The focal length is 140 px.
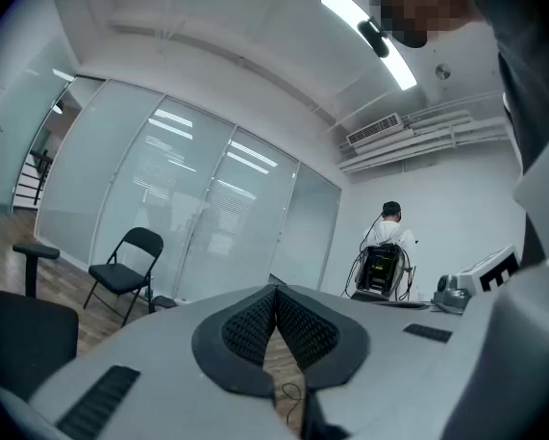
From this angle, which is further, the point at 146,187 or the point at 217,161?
the point at 217,161

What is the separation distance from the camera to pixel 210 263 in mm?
1621

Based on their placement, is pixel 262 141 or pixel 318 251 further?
pixel 318 251

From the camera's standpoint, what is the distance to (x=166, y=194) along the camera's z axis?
4.599 feet

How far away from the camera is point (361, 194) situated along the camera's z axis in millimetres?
2516

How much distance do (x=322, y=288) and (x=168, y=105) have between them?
3642 mm

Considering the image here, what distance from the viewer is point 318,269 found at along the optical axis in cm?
237.0

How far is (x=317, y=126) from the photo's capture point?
2476mm

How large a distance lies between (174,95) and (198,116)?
48.1cm

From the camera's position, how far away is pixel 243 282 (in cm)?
179.2

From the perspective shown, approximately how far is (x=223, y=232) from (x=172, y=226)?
0.590 m

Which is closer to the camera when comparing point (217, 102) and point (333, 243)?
point (217, 102)

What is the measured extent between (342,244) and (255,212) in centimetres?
169.8

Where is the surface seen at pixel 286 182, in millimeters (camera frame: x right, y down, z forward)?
(187, -562, 2125)

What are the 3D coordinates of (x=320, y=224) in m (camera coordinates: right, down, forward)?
(0.785, 0.085, 2.409)

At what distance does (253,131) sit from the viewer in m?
1.863

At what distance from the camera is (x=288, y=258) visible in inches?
82.68

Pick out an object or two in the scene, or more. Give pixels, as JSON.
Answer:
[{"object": "person", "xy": [389, 230]}]
